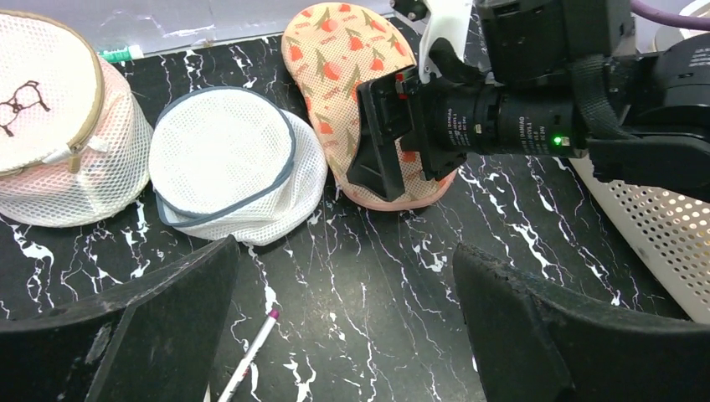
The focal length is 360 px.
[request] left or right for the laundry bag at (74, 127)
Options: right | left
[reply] left
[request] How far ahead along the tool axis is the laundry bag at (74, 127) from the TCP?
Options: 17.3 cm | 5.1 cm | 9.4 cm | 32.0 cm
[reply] 17.3 cm
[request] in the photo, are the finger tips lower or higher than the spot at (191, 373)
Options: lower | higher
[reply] higher
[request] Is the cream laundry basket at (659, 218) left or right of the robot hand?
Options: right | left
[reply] right
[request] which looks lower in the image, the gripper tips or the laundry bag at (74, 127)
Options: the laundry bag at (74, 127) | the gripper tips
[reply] the gripper tips
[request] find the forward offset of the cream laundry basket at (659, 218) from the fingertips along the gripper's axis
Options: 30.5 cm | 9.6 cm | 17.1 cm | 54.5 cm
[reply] 17.1 cm
